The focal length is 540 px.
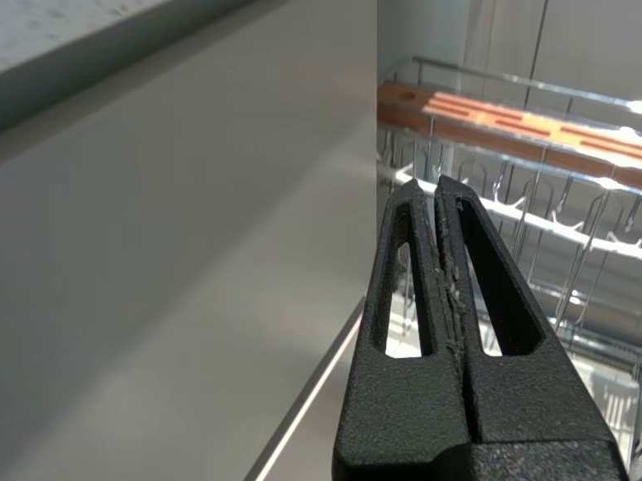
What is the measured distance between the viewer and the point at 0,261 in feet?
0.618

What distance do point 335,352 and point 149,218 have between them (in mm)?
316

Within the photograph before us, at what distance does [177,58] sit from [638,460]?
727 millimetres

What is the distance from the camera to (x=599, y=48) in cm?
61.7

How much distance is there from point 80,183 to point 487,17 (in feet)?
1.955

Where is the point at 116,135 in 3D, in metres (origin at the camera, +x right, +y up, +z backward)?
(-0.077, 0.040, -0.211)

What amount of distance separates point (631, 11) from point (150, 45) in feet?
1.926

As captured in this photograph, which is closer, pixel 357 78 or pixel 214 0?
pixel 214 0

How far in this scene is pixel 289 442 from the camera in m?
0.479

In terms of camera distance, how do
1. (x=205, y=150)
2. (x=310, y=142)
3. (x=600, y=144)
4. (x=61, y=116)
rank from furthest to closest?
(x=600, y=144) > (x=310, y=142) > (x=205, y=150) > (x=61, y=116)

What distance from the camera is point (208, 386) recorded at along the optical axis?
0.334 metres

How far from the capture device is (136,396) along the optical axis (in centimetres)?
27.6

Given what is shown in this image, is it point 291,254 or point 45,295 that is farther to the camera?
point 291,254

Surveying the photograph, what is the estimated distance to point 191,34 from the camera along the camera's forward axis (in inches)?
9.58

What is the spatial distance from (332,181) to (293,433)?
0.234 metres

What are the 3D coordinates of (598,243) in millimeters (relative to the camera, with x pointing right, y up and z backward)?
(281, -3, -509)

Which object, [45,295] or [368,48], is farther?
[368,48]

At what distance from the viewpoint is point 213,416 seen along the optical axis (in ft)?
1.159

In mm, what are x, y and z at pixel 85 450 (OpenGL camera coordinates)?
(-107, -96, -256)

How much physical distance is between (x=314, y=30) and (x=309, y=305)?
211mm

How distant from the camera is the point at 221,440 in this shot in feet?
1.227

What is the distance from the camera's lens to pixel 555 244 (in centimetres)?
60.8

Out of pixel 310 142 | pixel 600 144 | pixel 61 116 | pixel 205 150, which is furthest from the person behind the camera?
pixel 600 144
